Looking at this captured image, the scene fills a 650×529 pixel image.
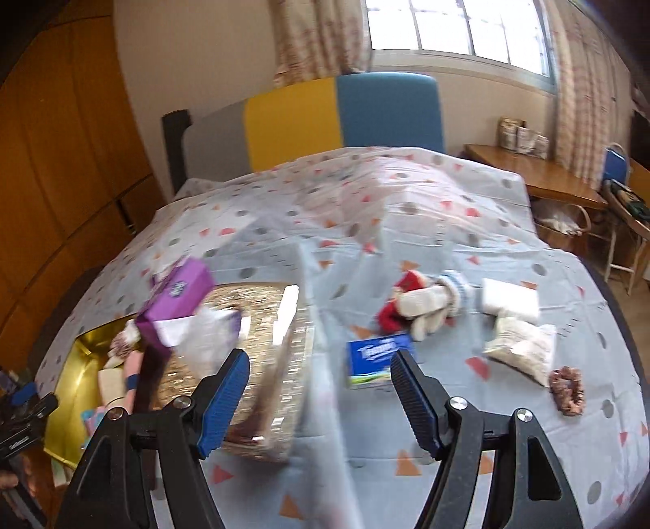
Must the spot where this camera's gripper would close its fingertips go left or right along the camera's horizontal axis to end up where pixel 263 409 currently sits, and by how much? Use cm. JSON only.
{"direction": "left", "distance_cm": 4.3}

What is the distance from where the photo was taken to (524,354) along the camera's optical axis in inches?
8.21

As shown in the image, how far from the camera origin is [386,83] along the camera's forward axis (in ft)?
2.173

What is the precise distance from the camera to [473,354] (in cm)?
25.8

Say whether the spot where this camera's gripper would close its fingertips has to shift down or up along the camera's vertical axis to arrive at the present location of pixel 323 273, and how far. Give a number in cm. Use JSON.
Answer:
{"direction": "up", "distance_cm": 5.4}

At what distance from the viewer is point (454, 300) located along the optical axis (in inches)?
11.24

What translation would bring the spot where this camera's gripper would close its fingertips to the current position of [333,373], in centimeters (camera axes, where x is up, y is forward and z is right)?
(-6.8, 15.0, 1.6)

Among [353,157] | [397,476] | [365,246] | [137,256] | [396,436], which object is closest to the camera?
[397,476]

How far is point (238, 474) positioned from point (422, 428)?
231 millimetres

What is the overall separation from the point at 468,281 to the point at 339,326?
0.216m

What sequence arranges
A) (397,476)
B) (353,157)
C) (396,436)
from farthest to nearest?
1. (353,157)
2. (396,436)
3. (397,476)

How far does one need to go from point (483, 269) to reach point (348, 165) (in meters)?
0.509

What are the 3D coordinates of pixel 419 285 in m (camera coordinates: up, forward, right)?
(-0.003, 0.305, 0.129)

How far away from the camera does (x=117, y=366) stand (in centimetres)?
30.5

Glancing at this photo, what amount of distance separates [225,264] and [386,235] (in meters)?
0.319

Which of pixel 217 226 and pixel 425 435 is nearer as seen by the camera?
pixel 425 435

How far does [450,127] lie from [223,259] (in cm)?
115.0

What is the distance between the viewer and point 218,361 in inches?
7.06

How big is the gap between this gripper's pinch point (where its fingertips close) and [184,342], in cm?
10.2

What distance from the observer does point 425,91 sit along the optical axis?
64.2 centimetres

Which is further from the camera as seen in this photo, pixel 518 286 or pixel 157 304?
pixel 518 286

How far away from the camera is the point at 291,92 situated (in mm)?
754

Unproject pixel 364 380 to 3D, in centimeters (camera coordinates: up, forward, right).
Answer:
(-10.1, 24.6, 4.7)

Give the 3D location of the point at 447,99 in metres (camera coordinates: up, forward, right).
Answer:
(0.857, 0.805, 0.593)

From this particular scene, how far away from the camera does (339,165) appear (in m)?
0.712

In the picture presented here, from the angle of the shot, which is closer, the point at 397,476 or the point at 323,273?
the point at 397,476

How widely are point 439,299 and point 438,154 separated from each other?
543mm
